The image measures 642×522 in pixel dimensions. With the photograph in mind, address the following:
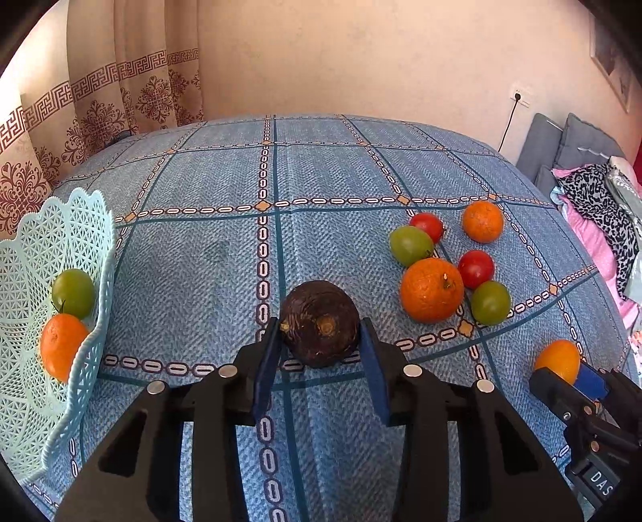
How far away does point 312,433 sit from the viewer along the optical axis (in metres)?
0.095

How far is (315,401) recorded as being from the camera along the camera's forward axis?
10.6cm

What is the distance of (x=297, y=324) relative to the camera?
0.106 meters

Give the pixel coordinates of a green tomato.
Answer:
[73,292]

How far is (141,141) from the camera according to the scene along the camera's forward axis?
30.4 centimetres

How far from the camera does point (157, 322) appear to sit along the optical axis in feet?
0.394

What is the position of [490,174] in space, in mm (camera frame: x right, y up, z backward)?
(239, 124, -265)

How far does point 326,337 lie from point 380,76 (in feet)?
3.498

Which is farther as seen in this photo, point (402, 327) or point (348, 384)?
point (402, 327)

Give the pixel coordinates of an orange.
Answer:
(61, 346)

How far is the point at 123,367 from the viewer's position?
98 mm

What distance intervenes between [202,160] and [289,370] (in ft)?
0.774

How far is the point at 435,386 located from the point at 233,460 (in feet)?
0.214

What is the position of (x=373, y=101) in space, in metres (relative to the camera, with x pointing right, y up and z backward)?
(0.233, 0.679, -0.859)

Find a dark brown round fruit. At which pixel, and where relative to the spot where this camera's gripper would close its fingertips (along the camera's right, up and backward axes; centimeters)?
(320,323), offset (0.1, 0.8, 2.3)

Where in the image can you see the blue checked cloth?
(209, 257)

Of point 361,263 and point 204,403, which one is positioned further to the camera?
point 361,263

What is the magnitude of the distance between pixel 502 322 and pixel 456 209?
0.123 metres

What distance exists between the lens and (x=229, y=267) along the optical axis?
0.503ft

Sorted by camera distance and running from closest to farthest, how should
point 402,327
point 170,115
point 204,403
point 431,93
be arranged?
point 204,403, point 402,327, point 170,115, point 431,93

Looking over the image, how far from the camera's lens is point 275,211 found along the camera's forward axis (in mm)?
191
